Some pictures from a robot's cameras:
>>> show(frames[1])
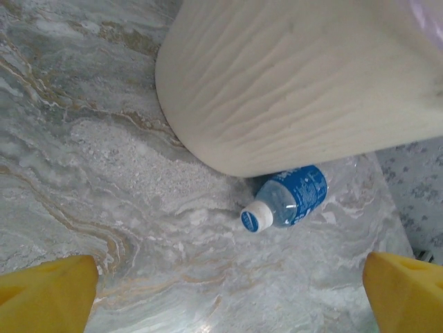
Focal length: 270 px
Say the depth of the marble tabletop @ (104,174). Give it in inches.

Looking through the camera, the marble tabletop @ (104,174) is about 9.8 inches away.

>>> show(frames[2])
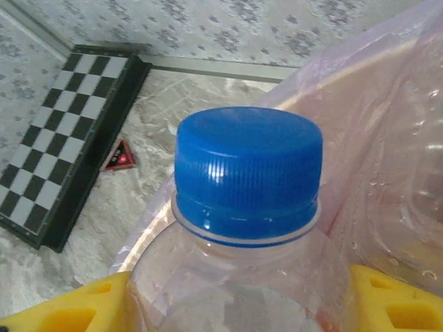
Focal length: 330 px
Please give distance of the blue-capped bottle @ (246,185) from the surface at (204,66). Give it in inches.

distance from the blue-capped bottle @ (246,185) to the surface at (204,66) is roughly 20.0 inches

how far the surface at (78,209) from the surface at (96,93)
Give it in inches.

Taking depth into account, the surface at (78,209) and the surface at (96,93) are 7.8 inches apart.

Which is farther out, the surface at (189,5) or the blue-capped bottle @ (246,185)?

Between the surface at (189,5) and the blue-capped bottle @ (246,185), the greater distance from the camera belongs to the surface at (189,5).

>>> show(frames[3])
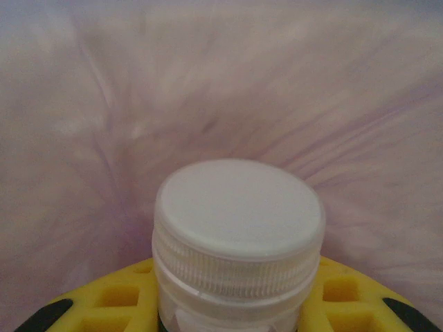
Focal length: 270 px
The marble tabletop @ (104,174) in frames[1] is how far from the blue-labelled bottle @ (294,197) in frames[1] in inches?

Measured in 3D, the distance from the blue-labelled bottle @ (294,197) in frames[1] to the marble tabletop @ (104,174) in frames[1] is 7.7 inches.

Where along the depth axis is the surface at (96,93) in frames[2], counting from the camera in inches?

The surface at (96,93) in frames[2] lies at roughly 22.4 inches from the camera.

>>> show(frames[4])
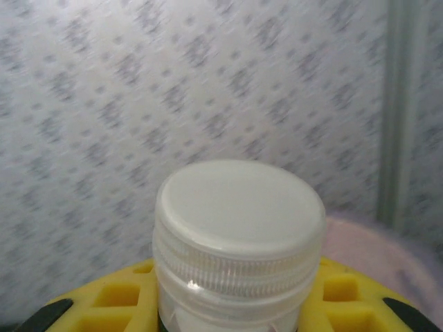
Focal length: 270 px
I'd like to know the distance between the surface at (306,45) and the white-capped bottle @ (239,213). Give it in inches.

As the crow flies, the surface at (306,45) to the white-capped bottle @ (239,213) is 17.8 inches.

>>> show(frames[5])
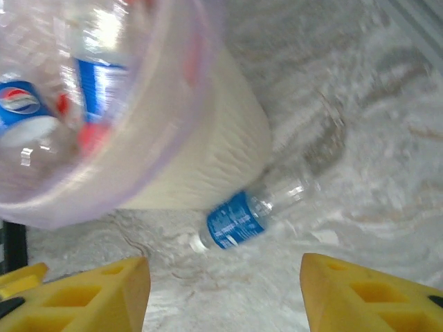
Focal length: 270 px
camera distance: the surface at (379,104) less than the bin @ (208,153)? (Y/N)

N.

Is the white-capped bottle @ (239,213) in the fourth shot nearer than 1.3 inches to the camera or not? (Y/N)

N.

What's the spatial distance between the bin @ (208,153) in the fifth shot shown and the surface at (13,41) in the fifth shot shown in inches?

Measured in 3D, the distance from the bin @ (208,153) in the fifth shot shown to the surface at (13,41) in the fifth shot shown is 9.6 inches.

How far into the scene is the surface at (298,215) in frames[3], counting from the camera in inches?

Seen from the camera, the surface at (298,215) in frames[3] lies at a depth of 2.5 inches.

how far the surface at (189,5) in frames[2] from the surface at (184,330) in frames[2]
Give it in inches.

The surface at (184,330) in frames[2] lies at a distance from the surface at (189,5) in frames[2] of about 18.0 inches.

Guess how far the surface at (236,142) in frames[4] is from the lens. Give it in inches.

Seen from the camera, the surface at (236,142) in frames[4] lies at a depth of 20.1 inches.

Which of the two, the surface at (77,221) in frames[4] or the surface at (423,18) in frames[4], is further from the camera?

Between the surface at (77,221) in frames[4] and the surface at (423,18) in frames[4], the one lying at greater depth is the surface at (77,221) in frames[4].

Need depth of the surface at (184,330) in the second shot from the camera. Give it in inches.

Relative to the camera, the surface at (184,330) in the second shot sits at a depth of 2.8 inches.

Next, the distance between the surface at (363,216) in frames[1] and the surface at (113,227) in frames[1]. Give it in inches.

The direct distance between the surface at (363,216) in frames[1] and the surface at (113,227) in frames[1] works out to 16.8 inches.

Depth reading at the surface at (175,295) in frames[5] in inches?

Measured from the camera, the surface at (175,295) in frames[5] is 17.8 inches away.

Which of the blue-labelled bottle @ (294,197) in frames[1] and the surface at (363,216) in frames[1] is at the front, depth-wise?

Between the surface at (363,216) in frames[1] and the blue-labelled bottle @ (294,197) in frames[1], the nearer to the camera turns out to be the blue-labelled bottle @ (294,197) in frames[1].

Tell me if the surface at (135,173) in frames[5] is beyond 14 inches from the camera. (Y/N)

N.

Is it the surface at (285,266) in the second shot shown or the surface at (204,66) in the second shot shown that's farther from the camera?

Ranking the surface at (285,266) in the second shot shown and the surface at (204,66) in the second shot shown by depth, the farther comes out as the surface at (204,66) in the second shot shown.

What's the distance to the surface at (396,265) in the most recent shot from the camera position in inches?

The z-distance from the camera to the surface at (396,265) in the most recent shot is 13.0 inches.

